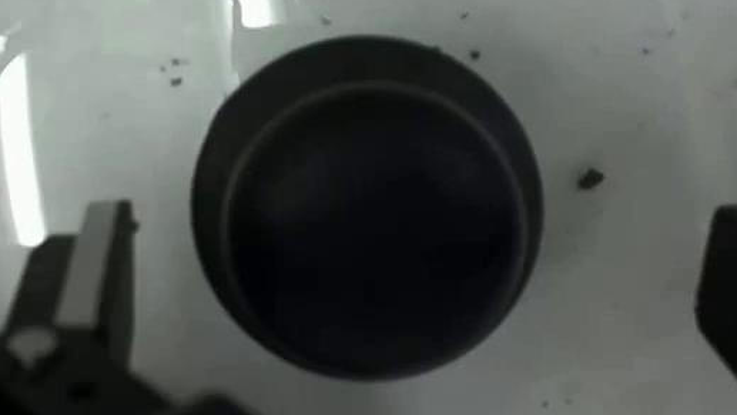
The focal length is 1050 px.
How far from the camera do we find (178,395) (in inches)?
8.66

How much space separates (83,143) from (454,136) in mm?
88

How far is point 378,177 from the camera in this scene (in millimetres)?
156

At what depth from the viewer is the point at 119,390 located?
107mm

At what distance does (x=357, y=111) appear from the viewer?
157mm

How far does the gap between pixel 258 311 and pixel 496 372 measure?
0.239ft

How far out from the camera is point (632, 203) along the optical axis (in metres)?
0.214

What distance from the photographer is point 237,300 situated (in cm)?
16.4

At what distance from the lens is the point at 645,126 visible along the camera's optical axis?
0.692ft

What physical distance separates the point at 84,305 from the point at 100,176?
0.091m

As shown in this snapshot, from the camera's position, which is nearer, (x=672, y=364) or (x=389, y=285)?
(x=389, y=285)

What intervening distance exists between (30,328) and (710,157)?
0.143 m

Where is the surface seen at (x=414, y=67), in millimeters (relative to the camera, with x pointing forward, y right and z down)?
(164, 7, -22)

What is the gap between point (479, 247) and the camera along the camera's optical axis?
159 millimetres

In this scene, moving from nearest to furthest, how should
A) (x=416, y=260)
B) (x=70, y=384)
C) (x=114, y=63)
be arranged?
(x=70, y=384), (x=416, y=260), (x=114, y=63)

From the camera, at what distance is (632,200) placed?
21.4 centimetres

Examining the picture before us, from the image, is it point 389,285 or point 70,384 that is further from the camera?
point 389,285

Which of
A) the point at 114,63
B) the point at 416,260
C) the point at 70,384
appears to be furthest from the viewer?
the point at 114,63

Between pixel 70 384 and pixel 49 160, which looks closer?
pixel 70 384

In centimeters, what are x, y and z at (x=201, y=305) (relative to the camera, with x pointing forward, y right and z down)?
(21.6, -3.5, 2.0)

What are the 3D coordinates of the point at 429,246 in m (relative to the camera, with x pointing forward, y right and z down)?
(0.158, 0.009, 0.006)
